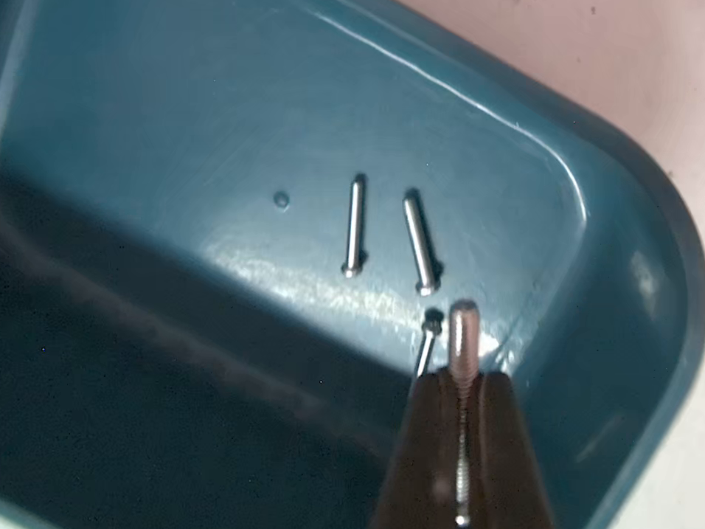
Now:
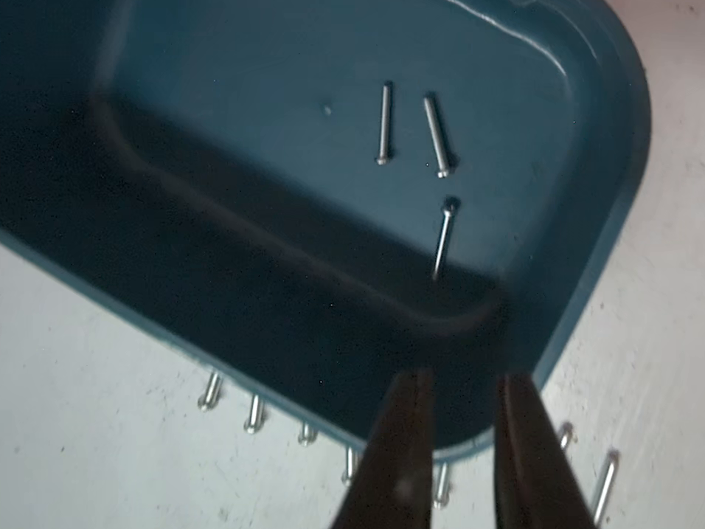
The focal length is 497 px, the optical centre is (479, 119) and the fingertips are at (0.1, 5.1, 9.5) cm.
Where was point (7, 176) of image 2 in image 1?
out of view
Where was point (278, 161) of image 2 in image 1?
[219, 261]
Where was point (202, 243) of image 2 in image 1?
[122, 371]
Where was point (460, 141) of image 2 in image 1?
[446, 246]
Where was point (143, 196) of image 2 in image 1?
[44, 308]
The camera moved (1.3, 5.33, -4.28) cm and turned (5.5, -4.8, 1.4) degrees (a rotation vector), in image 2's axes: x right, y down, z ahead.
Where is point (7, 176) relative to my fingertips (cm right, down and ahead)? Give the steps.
Same point in image 1: out of view, so can't triangulate
Depth by eye ≈ 20.2 cm
Right of the camera = (x - centre x) × depth / focal length = (7 - 479) × 20.2 / 497 = -19.2 cm
Down from the camera = (y - centre y) × depth / focal length = (176 - 119) × 20.2 / 497 = 2.3 cm
Offset = (right, down, depth) - fingertips = (-19.2, 2.3, 20.2) - (0.1, 5.1, 9.5) = (-19.3, -2.8, 10.7) cm
Between the fingers? no
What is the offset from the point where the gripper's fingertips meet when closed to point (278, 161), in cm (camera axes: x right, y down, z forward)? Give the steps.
Same point in image 1: (219, 261)
Lens distortion: small
Without the rotation = (219, 261) rotated by (-5.5, 4.8, -1.4) degrees = (267, 313)
Parallax in y = 313 - 161 = 152 px
Pixels from centre = 313 - 119 = 194 px
Depth = (focal length × move down - pixels from centre × move ahead) / parallax = (497 × 5.33 - 194 × (-4.28)) / 152 = (2649.01 - (-830.32)) / 152 = 3479.33 / 152 = 22.9 cm
Right of the camera = (x - centre x) × depth / focal length = (278 - 479) × 22.9 / 497 = -9.3 cm
Down from the camera = (y - centre y) × depth / focal length = (161 - 119) × 22.9 / 497 = 1.9 cm
Offset = (right, down, depth) - fingertips = (-9.3, 1.9, 22.9) - (0.1, 5.1, 9.5) = (-9.4, -3.2, 13.4) cm
Between the fingers? no
